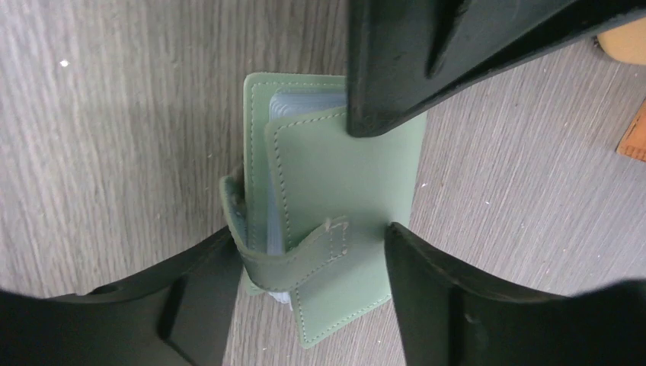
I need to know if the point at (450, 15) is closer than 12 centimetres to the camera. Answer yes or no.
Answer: Yes
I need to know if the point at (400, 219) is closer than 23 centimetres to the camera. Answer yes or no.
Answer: Yes
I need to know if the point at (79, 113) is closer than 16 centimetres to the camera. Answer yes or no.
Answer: Yes
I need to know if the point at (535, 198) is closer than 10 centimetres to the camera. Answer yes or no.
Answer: No
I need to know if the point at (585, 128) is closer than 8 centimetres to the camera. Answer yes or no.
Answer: No
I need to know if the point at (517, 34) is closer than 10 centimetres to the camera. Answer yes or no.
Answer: Yes
